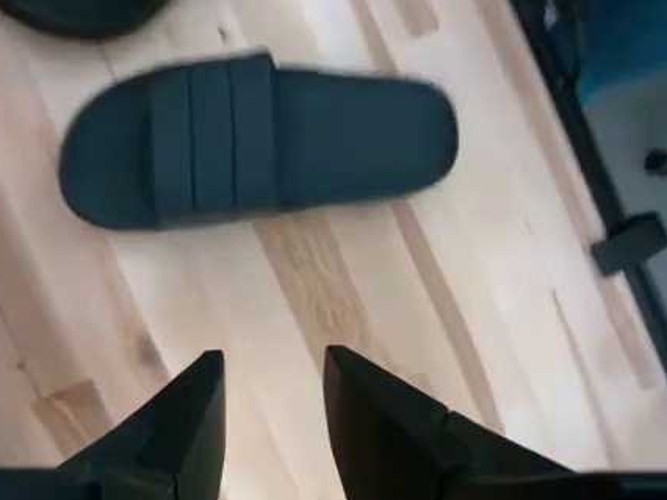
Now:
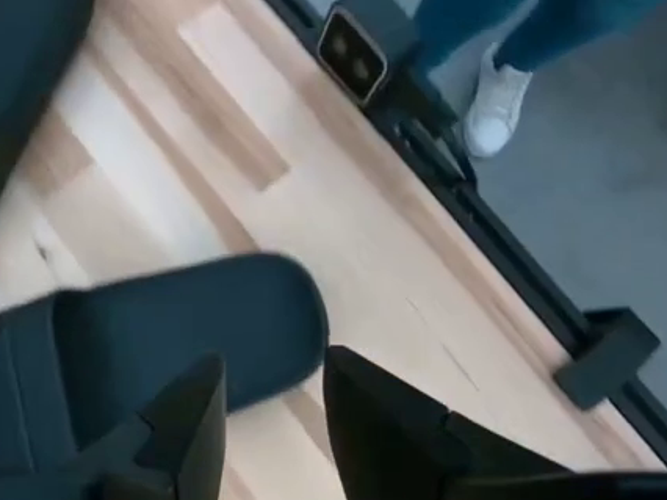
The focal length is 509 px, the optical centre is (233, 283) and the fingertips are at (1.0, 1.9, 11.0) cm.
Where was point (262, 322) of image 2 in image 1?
[407, 137]
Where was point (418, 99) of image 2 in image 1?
out of view
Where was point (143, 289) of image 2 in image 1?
[323, 84]
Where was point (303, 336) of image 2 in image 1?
[434, 160]
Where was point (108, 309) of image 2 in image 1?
[296, 92]
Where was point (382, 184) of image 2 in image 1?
[508, 64]
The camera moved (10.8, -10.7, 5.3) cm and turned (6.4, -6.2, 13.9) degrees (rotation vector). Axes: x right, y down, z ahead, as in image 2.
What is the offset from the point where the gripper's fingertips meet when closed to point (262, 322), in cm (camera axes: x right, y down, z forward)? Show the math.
In image 1: (407, 137)
Lens distortion: small
Without the rotation = (407, 137) rotated by (-6.4, 6.2, -13.9) degrees = (430, 148)
Disparity in y = 148 - 322 = -174 px
Pixels from centre = 148 - 283 = -135 px
Depth = (focal length × move down - pixels from centre × move ahead) / disparity = (509 × (-10.7) - (-135) × 5.3) / (-174) = (-5446.3 - (-715.5)) / (-174) = -4730.8 / (-174) = 27.2 cm
Right of the camera = (x - centre x) × depth / focal length = (262 - 233) × 27.2 / 509 = 1.5 cm
Down from the camera = (y - centre y) × depth / focal length = (322 - 283) × 27.2 / 509 = 2.1 cm
From the fingertips = (right, down, depth) - fingertips = (1.5, 2.1, 27.2) - (1.0, 1.9, 11.0) = (0.5, 0.2, 16.2) cm
Would the fingertips close on that exact spot? no
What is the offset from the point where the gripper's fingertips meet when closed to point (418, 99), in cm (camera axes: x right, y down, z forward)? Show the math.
In image 1: out of view, so can't triangulate
Depth by eye ≈ 27.2 cm
Right of the camera = (x - centre x) × depth / focal length = (418 - 233) × 27.2 / 509 = 9.9 cm
Down from the camera = (y - centre y) × depth / focal length = (99 - 283) × 27.2 / 509 = -9.8 cm
From the fingertips = (right, down, depth) - fingertips = (9.9, -9.8, 27.2) - (1.0, 1.9, 11.0) = (8.9, -11.7, 16.2) cm
Would the fingertips close on that exact spot? no
